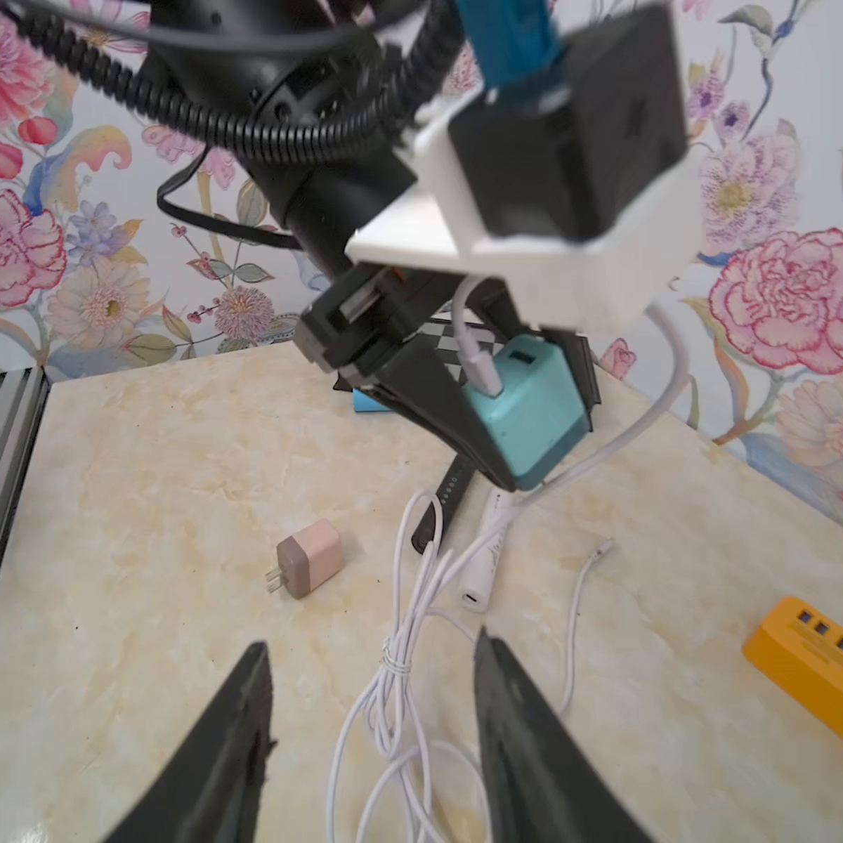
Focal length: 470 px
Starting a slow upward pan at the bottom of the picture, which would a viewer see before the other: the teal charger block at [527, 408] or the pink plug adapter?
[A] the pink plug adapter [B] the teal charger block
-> A
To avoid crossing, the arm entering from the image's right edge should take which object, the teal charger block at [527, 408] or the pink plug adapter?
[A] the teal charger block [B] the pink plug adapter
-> A
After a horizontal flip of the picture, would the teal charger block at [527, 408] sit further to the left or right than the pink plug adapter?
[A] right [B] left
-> B
